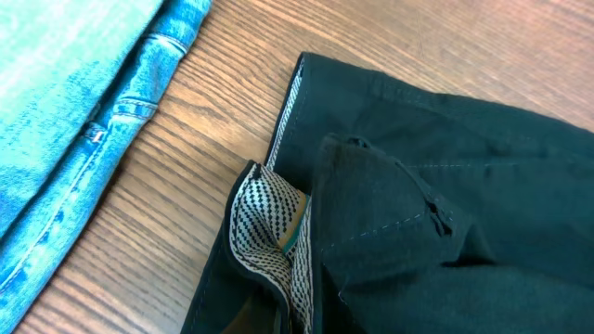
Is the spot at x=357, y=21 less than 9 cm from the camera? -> No
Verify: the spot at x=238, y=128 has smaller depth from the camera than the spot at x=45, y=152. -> No
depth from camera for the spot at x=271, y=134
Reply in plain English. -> About 19.4 cm.
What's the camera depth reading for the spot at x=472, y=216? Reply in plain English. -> Close to 18.1 cm.
